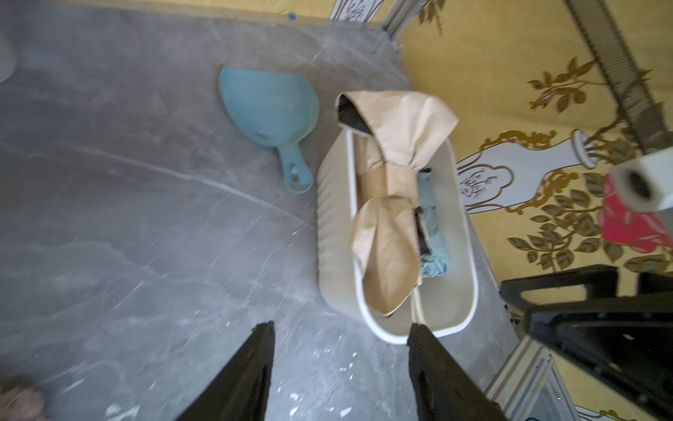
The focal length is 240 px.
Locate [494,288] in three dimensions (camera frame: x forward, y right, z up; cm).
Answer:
(49.2, 32.9, -16.5)

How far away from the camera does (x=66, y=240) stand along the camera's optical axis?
0.23 metres

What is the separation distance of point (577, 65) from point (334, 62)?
397mm

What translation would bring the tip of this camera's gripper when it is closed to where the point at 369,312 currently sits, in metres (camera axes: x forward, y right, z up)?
(0.108, 0.027, -0.037)

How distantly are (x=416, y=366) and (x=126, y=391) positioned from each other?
28.7 cm

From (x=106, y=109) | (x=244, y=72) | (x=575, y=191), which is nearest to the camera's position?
(x=106, y=109)

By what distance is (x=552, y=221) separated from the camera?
45.1 centimetres

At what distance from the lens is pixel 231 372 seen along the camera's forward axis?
0.07m

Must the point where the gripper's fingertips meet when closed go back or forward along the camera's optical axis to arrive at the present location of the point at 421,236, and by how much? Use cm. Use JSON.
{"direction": "forward", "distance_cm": 12.0}

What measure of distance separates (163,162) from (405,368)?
1.390 feet

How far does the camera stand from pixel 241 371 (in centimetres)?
6.9

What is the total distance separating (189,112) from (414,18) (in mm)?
533

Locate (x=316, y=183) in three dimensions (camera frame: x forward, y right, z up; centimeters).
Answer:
(36.3, -3.2, 3.1)

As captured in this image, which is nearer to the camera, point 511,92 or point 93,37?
point 93,37

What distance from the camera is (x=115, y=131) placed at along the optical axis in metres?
0.27

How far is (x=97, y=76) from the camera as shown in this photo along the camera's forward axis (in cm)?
27.3

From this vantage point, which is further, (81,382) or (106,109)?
(106,109)

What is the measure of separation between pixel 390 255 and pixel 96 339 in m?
0.28

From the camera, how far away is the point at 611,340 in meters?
0.12

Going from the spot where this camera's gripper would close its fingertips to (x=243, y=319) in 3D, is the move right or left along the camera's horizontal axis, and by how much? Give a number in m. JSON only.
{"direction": "left", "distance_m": 0.112}

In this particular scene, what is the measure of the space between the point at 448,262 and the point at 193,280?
12.01 inches

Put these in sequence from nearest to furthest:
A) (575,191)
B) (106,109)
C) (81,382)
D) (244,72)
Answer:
(81,382)
(106,109)
(244,72)
(575,191)

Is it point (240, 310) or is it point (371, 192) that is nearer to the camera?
point (371, 192)

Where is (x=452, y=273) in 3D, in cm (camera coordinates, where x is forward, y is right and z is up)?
(29.5, 14.4, -8.1)

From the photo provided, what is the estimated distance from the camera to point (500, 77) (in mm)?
452

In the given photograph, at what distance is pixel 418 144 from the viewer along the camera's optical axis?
0.24 m

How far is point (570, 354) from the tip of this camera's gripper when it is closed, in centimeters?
13.0
